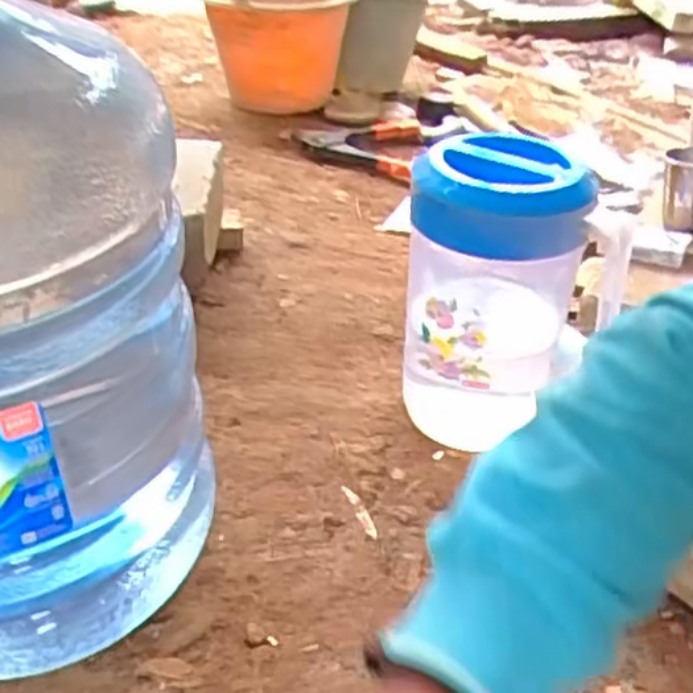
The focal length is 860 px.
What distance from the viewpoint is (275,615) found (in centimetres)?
61.3

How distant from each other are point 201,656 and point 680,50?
173.7 cm

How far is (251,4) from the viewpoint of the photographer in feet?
4.58

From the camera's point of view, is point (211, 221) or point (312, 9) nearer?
point (211, 221)

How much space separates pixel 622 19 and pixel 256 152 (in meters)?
1.16

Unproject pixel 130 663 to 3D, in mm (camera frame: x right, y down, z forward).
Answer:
(-143, 209, 564)

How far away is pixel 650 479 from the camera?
0.30 meters

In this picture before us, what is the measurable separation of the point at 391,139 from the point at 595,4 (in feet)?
3.08

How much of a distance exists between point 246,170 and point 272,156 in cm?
6.5

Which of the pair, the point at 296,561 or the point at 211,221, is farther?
the point at 211,221

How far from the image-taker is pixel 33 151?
1.462ft

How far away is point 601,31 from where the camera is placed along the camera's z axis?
6.429ft

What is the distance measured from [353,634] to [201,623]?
4.19 inches

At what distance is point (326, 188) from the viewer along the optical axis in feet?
4.15

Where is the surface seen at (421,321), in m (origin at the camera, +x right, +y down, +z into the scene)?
(0.068, -0.022, 0.770)

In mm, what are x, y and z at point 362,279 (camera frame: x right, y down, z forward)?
(20, -83, 1055)

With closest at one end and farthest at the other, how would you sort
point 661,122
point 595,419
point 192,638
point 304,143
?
point 595,419
point 192,638
point 304,143
point 661,122

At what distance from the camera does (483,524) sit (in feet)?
0.95

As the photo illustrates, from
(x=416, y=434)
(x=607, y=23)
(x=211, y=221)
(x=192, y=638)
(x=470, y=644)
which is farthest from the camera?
(x=607, y=23)

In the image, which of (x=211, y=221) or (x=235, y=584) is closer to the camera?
(x=235, y=584)

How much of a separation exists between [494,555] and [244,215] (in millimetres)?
912

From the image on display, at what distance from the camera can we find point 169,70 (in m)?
1.63

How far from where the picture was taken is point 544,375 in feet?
2.48
